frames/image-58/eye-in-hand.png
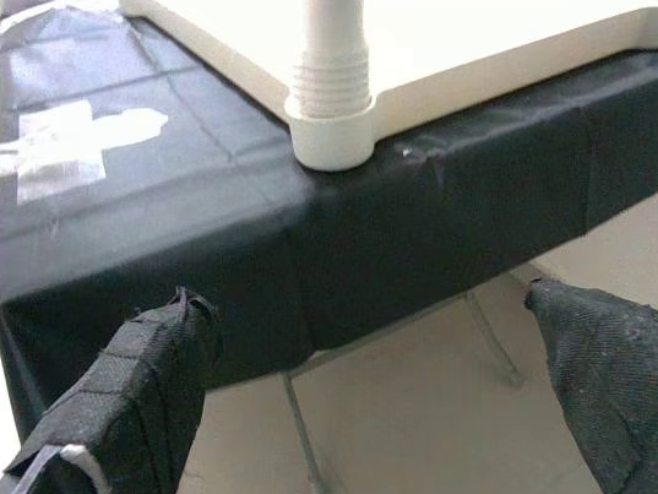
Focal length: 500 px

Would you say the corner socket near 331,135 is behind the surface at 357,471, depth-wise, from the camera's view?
No
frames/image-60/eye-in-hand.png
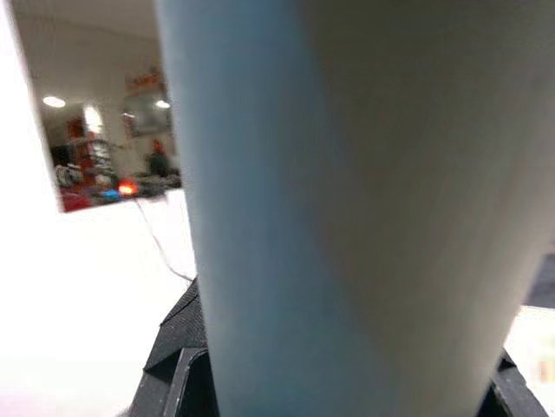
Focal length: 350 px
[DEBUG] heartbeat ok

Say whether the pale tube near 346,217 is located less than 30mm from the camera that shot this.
No
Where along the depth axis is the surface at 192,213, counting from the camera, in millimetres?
About 62mm
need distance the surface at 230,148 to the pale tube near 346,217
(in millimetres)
About 20mm
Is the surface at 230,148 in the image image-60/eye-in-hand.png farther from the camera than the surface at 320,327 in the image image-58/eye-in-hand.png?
No
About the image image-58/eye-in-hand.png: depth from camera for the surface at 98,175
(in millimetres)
About 331mm
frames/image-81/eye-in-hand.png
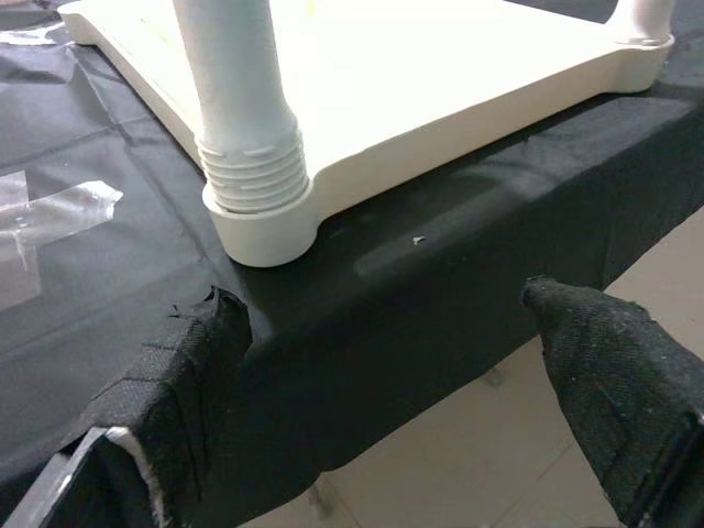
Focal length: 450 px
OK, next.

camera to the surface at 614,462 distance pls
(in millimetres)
About 72mm
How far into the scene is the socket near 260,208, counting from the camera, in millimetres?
About 183mm
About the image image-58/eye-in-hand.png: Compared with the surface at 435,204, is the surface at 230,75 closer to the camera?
No
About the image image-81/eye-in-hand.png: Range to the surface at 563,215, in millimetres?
About 254mm
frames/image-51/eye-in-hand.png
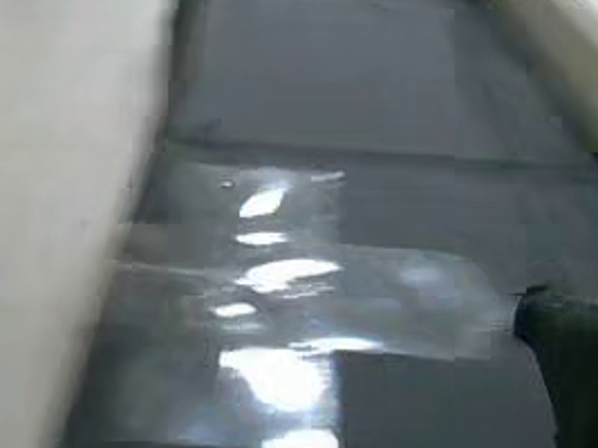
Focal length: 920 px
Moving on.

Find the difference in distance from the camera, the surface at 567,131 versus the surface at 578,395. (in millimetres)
About 321mm
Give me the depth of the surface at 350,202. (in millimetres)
About 345mm
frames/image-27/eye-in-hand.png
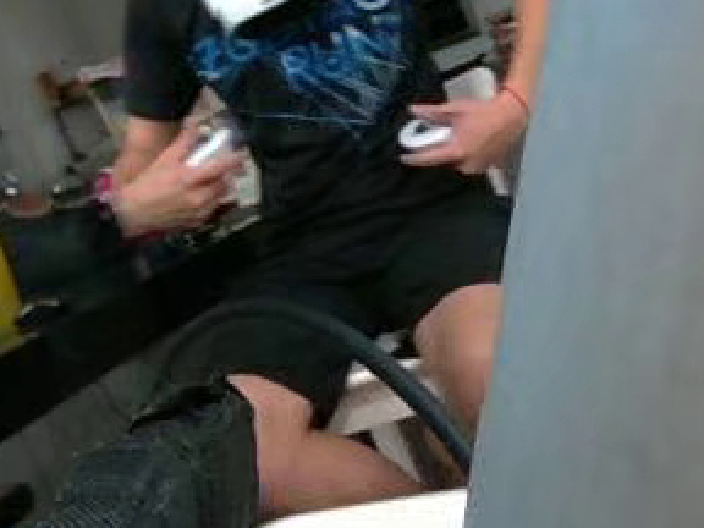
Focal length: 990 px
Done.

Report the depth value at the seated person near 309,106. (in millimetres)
About 1042mm
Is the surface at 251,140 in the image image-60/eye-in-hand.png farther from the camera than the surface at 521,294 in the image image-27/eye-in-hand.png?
No
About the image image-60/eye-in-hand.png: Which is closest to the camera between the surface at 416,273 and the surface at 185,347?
The surface at 416,273
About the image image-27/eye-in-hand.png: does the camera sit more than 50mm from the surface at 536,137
Yes
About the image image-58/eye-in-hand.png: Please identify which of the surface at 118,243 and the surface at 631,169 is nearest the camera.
The surface at 118,243
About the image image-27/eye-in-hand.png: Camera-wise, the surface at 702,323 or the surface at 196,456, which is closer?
The surface at 702,323
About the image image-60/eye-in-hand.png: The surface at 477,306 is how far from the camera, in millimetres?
About 54mm
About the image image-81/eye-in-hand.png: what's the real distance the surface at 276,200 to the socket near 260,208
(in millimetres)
About 7mm
